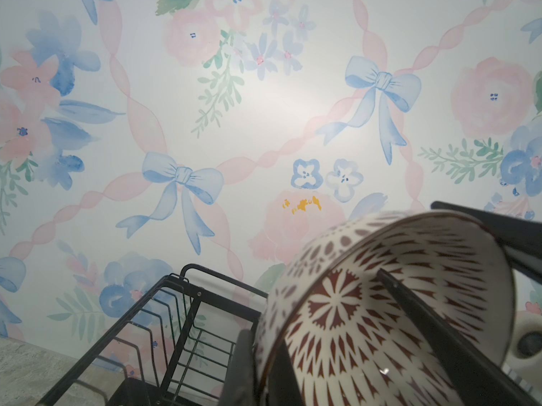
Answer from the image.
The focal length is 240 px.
When the point at (x=533, y=294) and the point at (x=212, y=196) are compared by camera distance, the farther is the point at (x=533, y=294).
In this image, the depth of the point at (x=250, y=83) is roughly 17 inches.
Of the point at (x=387, y=186) and the point at (x=123, y=117), the shallower in depth is the point at (x=123, y=117).
Relative to the camera, the point at (x=391, y=93) sits at a depth of 18 inches.
The direct distance between the point at (x=391, y=93) and the point at (x=387, y=186) works out to 6 inches.
